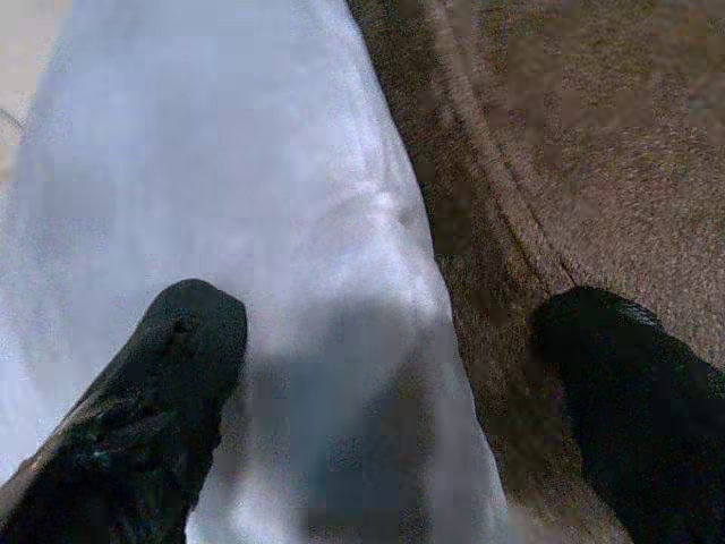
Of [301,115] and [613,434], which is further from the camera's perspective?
[301,115]

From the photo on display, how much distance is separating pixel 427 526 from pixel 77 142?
13.9 cm

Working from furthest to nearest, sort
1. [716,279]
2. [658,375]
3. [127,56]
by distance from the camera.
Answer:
[127,56] > [716,279] > [658,375]

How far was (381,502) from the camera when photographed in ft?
0.27

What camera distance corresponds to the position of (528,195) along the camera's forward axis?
0.11 meters

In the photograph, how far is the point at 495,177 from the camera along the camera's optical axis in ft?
0.38

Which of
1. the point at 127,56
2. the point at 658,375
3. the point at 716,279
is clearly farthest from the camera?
the point at 127,56

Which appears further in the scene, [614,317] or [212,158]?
[212,158]

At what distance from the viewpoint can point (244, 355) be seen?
0.10 metres

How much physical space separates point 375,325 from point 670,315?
6.4cm

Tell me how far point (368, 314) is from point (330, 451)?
0.087 ft

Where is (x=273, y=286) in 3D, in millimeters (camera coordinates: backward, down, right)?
(-99, 3, -20)

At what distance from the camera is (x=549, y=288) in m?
0.10

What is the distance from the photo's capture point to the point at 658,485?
6.4 centimetres

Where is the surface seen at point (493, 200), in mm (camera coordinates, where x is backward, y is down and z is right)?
(-114, -18, 32)

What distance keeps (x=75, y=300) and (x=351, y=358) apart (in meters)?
0.09

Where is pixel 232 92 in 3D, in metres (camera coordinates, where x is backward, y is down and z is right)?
(-0.115, -0.046, -0.034)

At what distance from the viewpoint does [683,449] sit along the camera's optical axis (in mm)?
60

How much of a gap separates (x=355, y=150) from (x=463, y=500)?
7.4 centimetres

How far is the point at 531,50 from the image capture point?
0.11 meters

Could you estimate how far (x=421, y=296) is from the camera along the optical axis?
0.287ft

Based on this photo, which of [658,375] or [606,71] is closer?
[658,375]

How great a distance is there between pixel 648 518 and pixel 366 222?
0.222 ft
